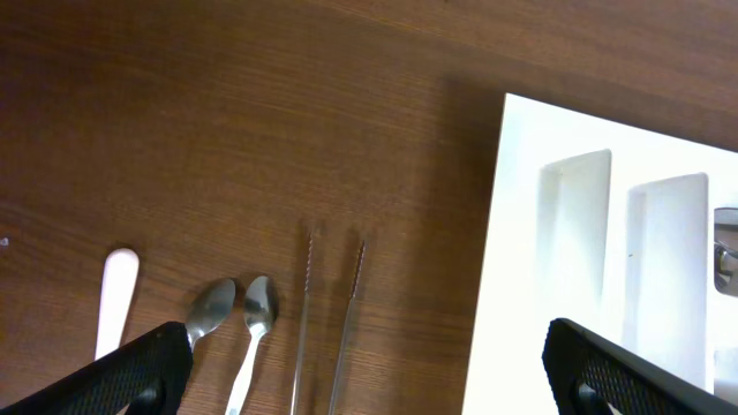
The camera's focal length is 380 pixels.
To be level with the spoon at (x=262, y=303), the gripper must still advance 0.15m.
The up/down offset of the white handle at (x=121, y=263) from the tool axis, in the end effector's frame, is 0.08m down.
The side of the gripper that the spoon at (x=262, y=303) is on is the left.
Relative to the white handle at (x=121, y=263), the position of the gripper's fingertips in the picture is lower.
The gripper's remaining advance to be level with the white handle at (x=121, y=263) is 0.15m.
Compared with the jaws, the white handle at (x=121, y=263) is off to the left.
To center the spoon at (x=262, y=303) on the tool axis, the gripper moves 0.08m left and 0.11m down.
